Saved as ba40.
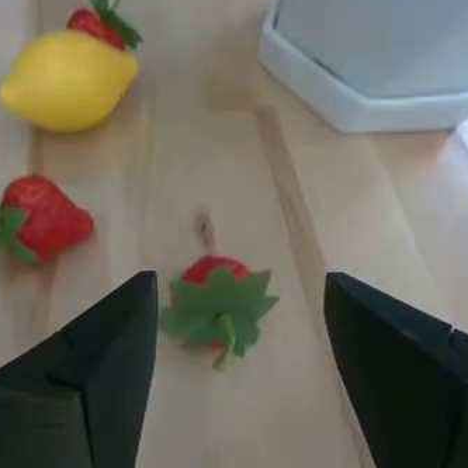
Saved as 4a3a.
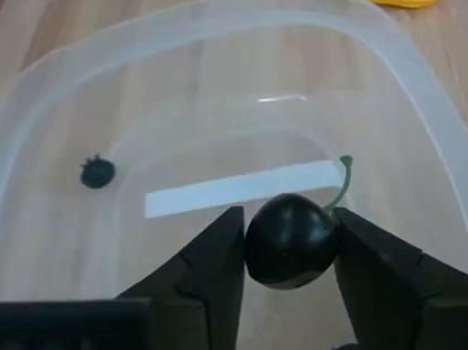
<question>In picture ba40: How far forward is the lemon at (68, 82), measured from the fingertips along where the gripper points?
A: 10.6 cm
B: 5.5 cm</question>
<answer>A</answer>
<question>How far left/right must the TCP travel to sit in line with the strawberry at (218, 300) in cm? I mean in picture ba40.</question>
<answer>0.8 cm to the left</answer>
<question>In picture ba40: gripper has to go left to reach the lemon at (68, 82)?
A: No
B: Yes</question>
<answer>B</answer>
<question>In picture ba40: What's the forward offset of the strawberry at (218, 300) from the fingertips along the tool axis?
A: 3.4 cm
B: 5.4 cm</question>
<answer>A</answer>
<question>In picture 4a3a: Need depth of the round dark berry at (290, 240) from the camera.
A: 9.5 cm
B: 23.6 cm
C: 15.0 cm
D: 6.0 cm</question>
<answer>A</answer>
